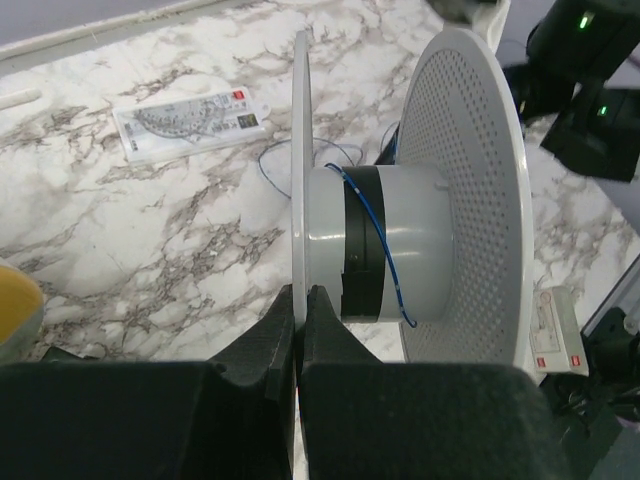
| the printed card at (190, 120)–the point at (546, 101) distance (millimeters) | 402 |
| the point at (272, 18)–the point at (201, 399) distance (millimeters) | 670 |
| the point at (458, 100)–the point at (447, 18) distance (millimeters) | 223 |
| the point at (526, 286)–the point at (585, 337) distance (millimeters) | 605 |
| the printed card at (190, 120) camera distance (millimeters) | 500 |
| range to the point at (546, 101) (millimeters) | 354 |
